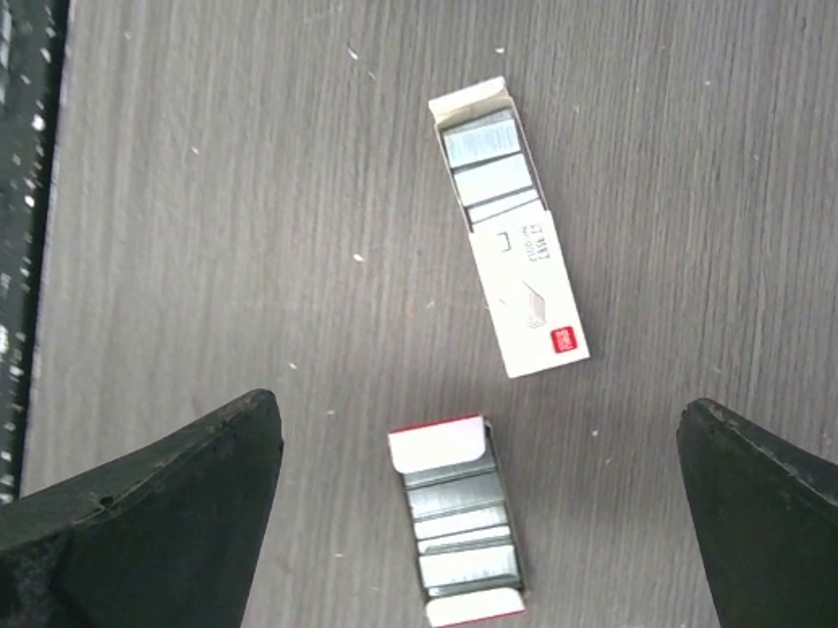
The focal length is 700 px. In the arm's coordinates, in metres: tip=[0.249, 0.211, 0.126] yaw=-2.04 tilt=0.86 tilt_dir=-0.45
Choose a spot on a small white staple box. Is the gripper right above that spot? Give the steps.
Small white staple box: at (516, 248)
Spot straight below the gripper: (490, 373)
Error right in the image ~ 0.010 m
Error up in the image ~ 0.045 m
Image right, in the arm's axes = (cos(yaw), sin(yaw)) = (cos(-2.04), sin(-2.04)) = (-0.452, -0.892)
Image up, in the arm's axes = (-sin(yaw), cos(yaw)) = (0.892, -0.452)
Move = error right * image right + error up * image up = 0.010 * (-0.452, -0.892) + 0.045 * (0.892, -0.452) = (0.036, -0.029) m
Goal = tip + move = (0.249, 0.211) + (0.036, -0.029) = (0.285, 0.182) m
Length of the move = sqrt(0.036**2 + (-0.029)**2) = 0.046 m
Lined up (within 0.02 m)? 0.046 >= 0.02, so no
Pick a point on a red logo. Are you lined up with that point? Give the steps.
Red logo: at (563, 337)
Spot straight below the gripper: (490, 373)
Error right in the image ~ 0.026 m
Error up in the image ~ 0.014 m
Image right, in the arm's axes = (cos(yaw), sin(yaw)) = (cos(-2.04), sin(-2.04)) = (-0.452, -0.892)
Image up, in the arm's axes = (-sin(yaw), cos(yaw)) = (0.892, -0.452)
Move = error right * image right + error up * image up = 0.026 * (-0.452, -0.892) + 0.014 * (0.892, -0.452) = (0.001, -0.030) m
Goal = tip + move = (0.249, 0.211) + (0.001, -0.030) = (0.250, 0.181) m
Length of the move = sqrt(0.001**2 + (-0.030)**2) = 0.030 m
Lined up (within 0.02 m)? 0.030 >= 0.02, so no
